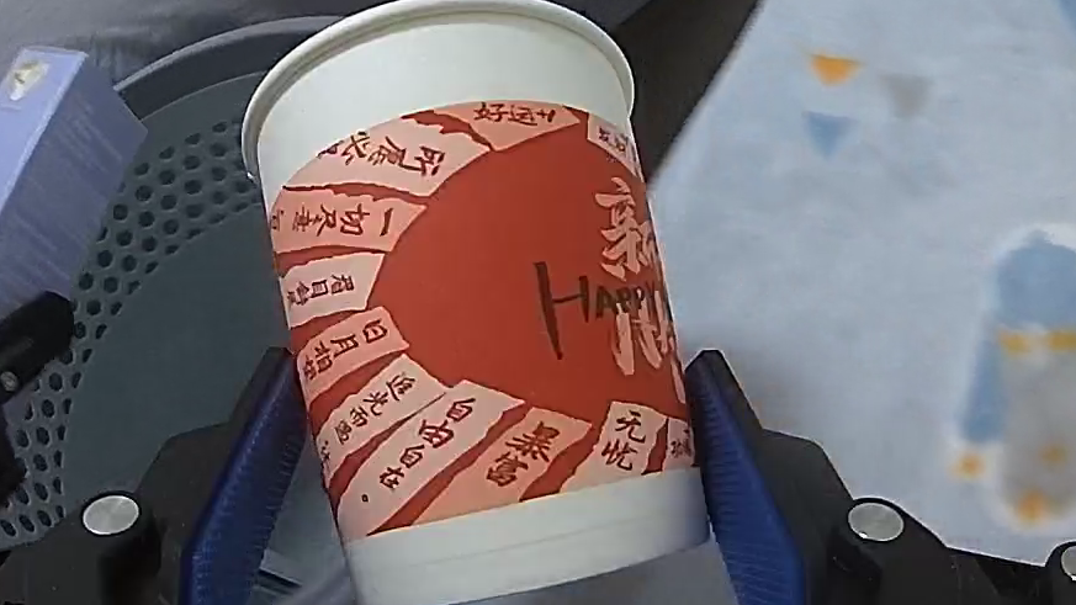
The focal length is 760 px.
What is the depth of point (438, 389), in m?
0.09
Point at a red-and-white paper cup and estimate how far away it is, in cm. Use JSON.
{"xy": [443, 158], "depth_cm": 10.1}
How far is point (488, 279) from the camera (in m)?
0.10
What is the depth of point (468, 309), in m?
0.10
